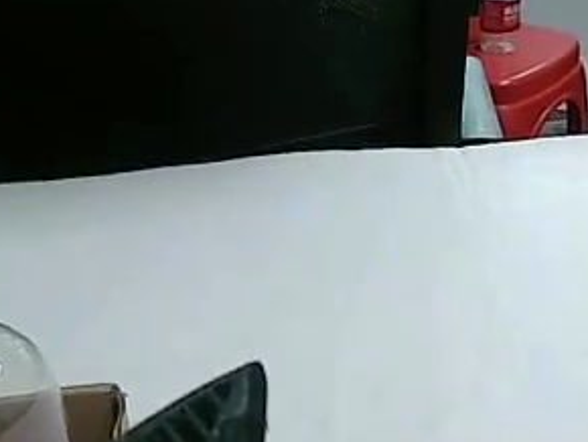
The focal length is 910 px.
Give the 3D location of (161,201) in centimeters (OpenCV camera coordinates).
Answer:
(-6.4, -0.9, 44.3)

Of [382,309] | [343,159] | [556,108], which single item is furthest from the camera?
[556,108]

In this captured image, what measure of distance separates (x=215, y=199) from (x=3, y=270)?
0.332 ft

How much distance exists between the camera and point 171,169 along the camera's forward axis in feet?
1.54

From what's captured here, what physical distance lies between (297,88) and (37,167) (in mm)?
186

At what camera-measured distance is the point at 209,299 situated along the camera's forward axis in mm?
371

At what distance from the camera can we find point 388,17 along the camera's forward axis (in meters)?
0.57

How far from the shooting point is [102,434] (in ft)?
0.83

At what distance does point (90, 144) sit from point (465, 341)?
14.32 inches

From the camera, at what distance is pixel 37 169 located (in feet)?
2.08

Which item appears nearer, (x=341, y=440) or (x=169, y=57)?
(x=341, y=440)

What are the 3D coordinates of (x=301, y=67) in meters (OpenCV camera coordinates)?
(0.005, -0.099, 0.592)

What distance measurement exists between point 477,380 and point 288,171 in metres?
0.17

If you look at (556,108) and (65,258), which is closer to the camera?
(65,258)

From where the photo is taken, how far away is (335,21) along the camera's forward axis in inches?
22.43

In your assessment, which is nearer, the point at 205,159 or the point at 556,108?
the point at 205,159

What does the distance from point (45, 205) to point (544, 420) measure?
26.6 centimetres

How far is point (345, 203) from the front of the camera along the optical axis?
42.2 centimetres

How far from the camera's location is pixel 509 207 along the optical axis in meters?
0.40

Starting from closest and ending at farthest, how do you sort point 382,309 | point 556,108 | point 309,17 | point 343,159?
1. point 382,309
2. point 343,159
3. point 309,17
4. point 556,108

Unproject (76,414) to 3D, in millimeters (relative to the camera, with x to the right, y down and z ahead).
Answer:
(-59, 53, 249)

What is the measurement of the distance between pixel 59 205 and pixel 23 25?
0.524ft

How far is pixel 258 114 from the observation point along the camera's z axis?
0.62 metres
